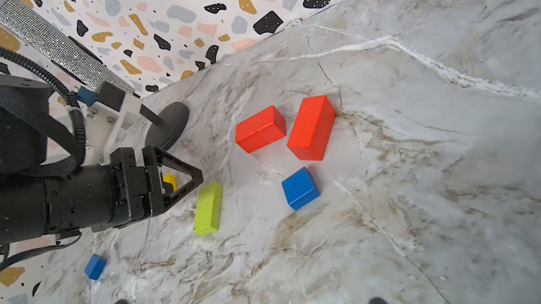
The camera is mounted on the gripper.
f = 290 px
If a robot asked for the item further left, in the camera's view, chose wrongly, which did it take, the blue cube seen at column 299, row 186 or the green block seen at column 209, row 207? the blue cube
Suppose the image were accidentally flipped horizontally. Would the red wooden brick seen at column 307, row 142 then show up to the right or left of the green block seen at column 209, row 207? left
